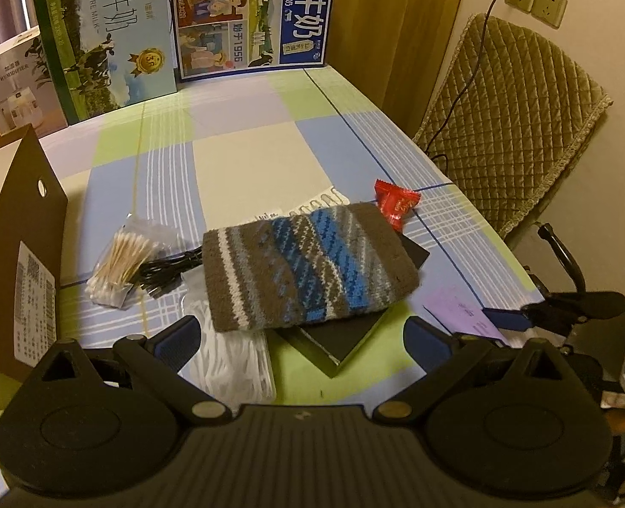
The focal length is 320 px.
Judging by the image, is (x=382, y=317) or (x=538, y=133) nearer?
(x=382, y=317)

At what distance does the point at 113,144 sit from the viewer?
0.367 m

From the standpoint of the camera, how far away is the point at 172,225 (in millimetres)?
304

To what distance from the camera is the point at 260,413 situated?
0.060 metres

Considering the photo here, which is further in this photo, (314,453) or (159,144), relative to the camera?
(159,144)

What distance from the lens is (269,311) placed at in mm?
191

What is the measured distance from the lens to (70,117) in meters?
0.379

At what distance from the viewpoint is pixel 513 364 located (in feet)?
0.232

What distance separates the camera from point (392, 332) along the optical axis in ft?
0.866

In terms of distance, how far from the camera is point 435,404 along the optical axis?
64mm

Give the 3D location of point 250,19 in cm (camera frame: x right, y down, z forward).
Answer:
(-10.4, -39.9, 42.6)

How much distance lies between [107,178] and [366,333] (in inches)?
13.79

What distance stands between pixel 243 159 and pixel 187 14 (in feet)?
0.977

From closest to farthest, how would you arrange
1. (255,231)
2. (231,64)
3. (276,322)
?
(276,322)
(255,231)
(231,64)

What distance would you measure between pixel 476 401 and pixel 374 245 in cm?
17.2

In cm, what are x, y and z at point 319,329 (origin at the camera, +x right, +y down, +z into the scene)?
(0.5, 5.1, 21.2)

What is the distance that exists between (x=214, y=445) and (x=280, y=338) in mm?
205

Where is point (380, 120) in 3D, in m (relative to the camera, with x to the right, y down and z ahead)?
(0.107, -0.206, 0.455)

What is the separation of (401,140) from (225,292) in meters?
0.358

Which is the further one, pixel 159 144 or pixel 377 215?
pixel 159 144

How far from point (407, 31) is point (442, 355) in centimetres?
86.5

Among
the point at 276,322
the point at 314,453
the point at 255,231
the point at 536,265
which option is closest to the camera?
the point at 314,453

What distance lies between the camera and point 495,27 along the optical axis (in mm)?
535
